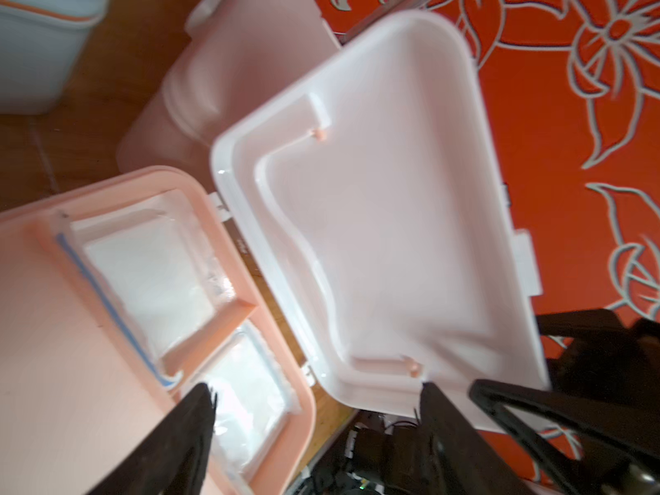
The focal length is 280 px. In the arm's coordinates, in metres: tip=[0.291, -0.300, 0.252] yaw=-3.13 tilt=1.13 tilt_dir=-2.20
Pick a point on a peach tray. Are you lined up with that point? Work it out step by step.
Peach tray: pixel (3, 321)
Where the gripper would land if lowered straight down: (170, 376)
Gap right in the image ≈ -0.071 m
Gap up in the image ≈ 0.025 m
Image right, in the arm's axes = (cos(yaw), sin(yaw)) = (cos(-3.13), sin(-3.13)) = (-1.000, -0.012)
Image up, in the arm's axes = (-sin(yaw), cos(yaw)) = (0.012, -1.000)
Move = gap right × image right + gap up × image up = -0.071 × (-1.000, -0.012) + 0.025 × (0.012, -1.000) = (0.071, -0.024) m
Target = tip + move = (0.291, -0.300) + (0.071, -0.024) = (0.362, -0.324) m
Length of the move = √(0.071² + (-0.024)²) = 0.075 m
Lined up (within 0.02 m)? 0.075 ≥ 0.02, so no
